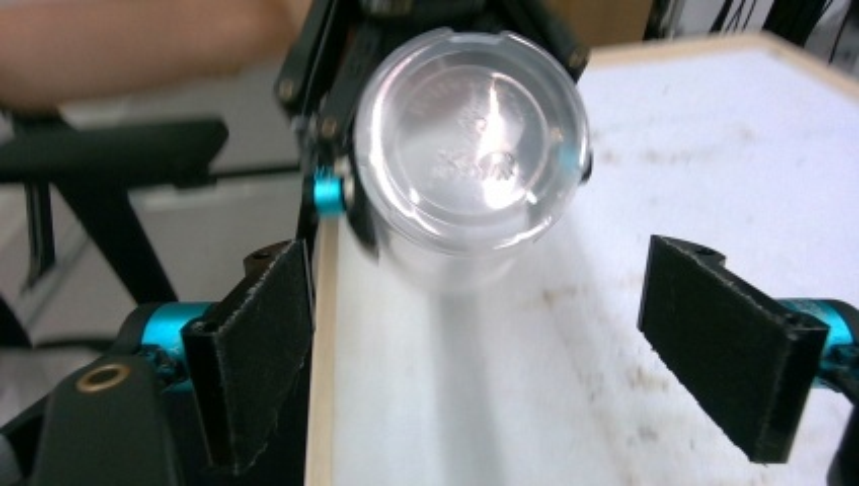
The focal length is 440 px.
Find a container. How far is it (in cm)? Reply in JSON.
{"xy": [473, 146], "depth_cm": 10.3}
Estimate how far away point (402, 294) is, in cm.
30.2
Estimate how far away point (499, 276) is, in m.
0.305
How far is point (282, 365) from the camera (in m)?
0.083
